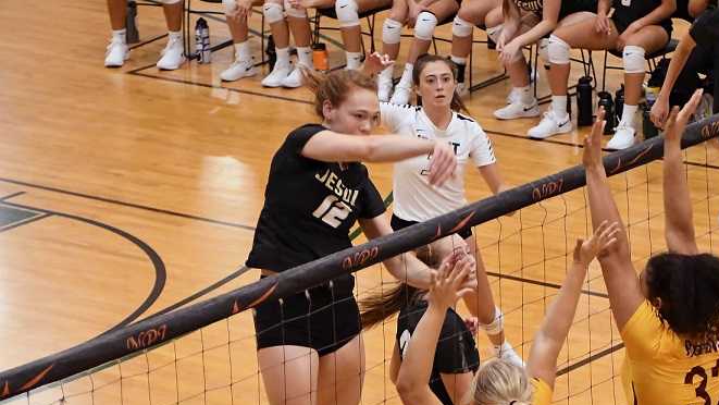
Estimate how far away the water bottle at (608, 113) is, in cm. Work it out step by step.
Edge pixels: (603, 91), (611, 134)
Physical span ≈ 37.7 cm
Span in the image = √((611 − 603)² + (134 − 91)²) = 44 px
Focal length ≈ 1590 px
Depth = focal length × physical span / span in the image = 1590 × 37.7 / 44 = 1362.3 cm
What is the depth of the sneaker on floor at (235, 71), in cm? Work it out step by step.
Edge pixels: (219, 77), (254, 64)
Physical span ≈ 36.5 cm
Span in the image = √((254 − 219)² + (77 − 64)²) = 37 px
Depth = focal length × physical span / span in the image = 1590 × 36.5 / 37 = 1568.5 cm
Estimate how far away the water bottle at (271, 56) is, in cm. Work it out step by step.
Edge pixels: (268, 36), (272, 70)
Physical span ≈ 35.0 cm
Span in the image = √((272 − 268)² + (70 − 36)²) = 34 px
Depth = focal length × physical span / span in the image = 1590 × 35.0 / 34 = 1636.8 cm
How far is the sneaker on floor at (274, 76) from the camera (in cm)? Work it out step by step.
Edge pixels: (288, 61), (267, 87)
Physical span ≈ 32.4 cm
Span in the image = √((288 − 267)² + (87 − 61)²) = 33 px
Depth = focal length × physical span / span in the image = 1590 × 32.4 / 33 = 1561.1 cm
